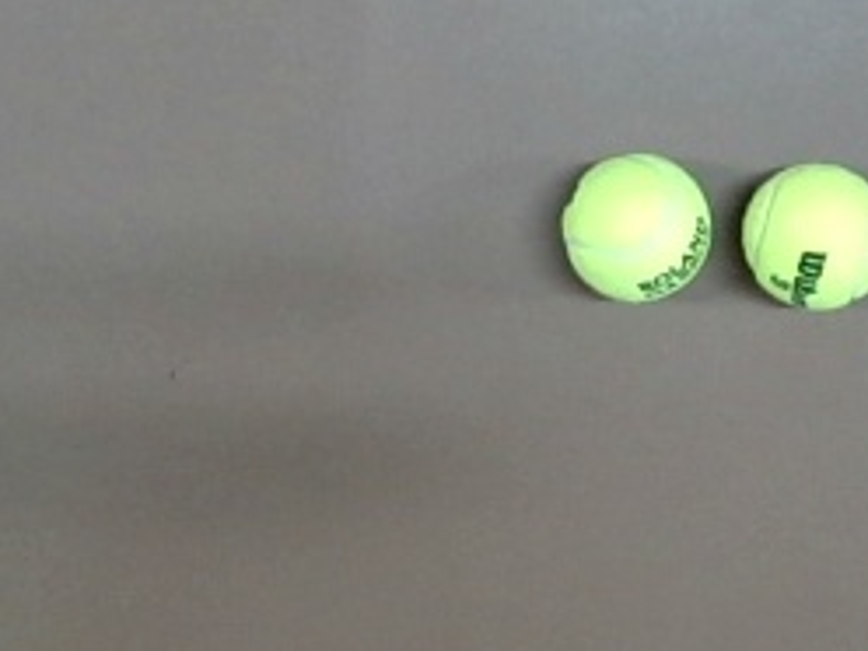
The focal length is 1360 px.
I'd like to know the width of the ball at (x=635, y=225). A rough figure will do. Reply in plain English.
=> I'd put it at 63 millimetres.
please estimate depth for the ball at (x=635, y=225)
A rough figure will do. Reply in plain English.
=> About 591 millimetres.
